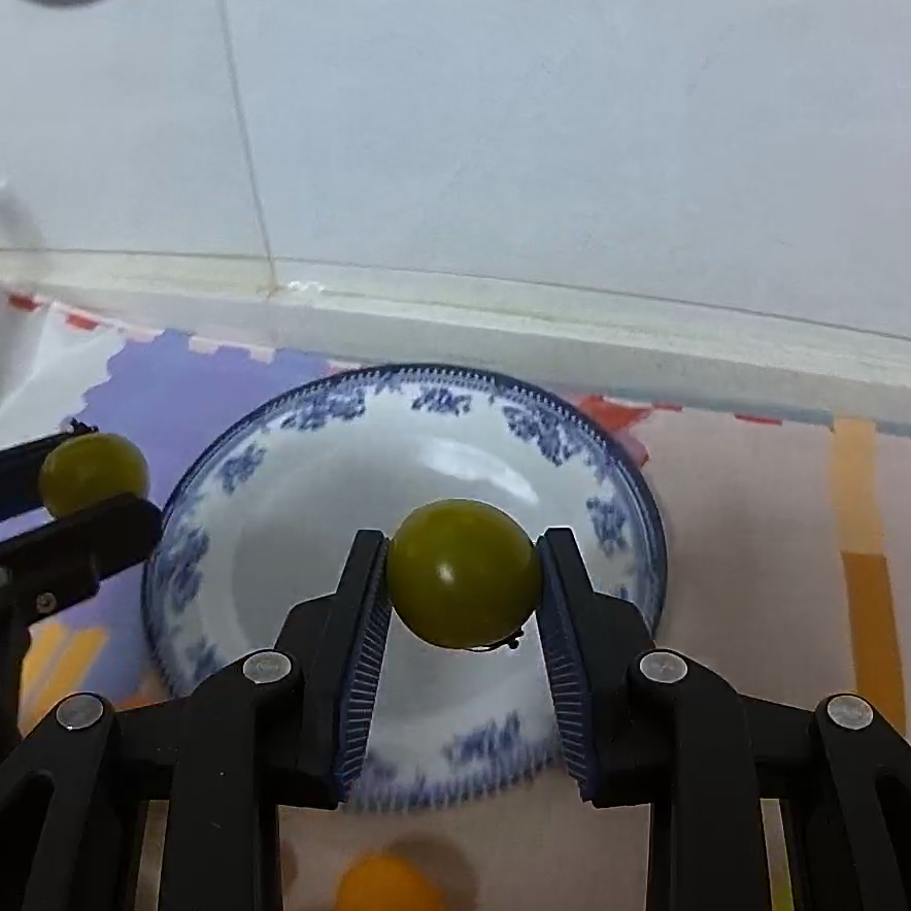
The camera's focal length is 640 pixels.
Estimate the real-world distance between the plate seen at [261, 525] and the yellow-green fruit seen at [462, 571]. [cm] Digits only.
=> 19.6
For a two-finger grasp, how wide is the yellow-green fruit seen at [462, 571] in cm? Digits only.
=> 2.6
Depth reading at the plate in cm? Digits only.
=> 27.0
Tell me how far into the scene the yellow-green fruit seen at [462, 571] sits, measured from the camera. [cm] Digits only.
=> 9.9
